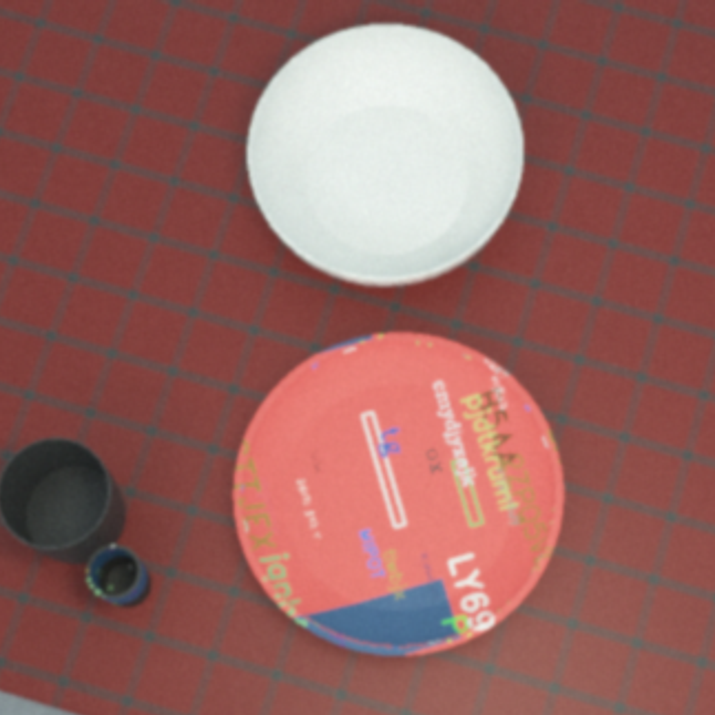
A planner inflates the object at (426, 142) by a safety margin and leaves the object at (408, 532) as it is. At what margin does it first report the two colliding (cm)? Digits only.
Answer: 2.9
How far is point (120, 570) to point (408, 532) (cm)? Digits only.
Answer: 17.1
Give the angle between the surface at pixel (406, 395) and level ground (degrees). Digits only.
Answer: 1
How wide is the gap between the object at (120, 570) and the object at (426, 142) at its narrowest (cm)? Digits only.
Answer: 19.9
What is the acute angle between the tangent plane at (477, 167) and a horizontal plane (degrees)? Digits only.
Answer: 33
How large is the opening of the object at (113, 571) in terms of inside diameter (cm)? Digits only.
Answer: 2.7
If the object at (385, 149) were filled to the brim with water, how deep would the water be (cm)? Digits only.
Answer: 4.5
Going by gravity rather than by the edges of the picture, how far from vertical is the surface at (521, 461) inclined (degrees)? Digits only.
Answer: 67
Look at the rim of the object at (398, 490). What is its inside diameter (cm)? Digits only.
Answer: 18.5
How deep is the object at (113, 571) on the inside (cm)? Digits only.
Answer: 4.3
